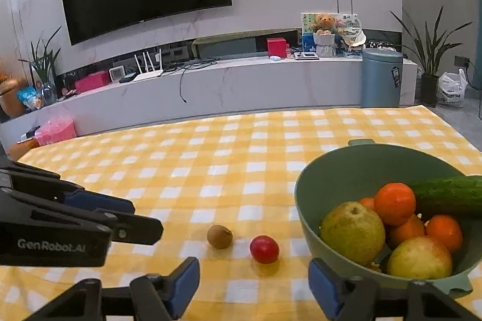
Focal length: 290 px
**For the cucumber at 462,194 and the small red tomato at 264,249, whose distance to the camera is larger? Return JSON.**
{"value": "small red tomato"}

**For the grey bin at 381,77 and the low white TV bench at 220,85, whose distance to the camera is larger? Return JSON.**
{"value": "low white TV bench"}

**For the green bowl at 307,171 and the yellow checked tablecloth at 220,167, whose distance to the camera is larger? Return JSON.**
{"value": "yellow checked tablecloth"}

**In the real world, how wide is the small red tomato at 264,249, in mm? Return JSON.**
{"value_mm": 30}

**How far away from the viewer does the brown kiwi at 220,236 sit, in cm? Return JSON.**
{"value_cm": 31.1}

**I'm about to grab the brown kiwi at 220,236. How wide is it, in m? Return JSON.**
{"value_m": 0.029}

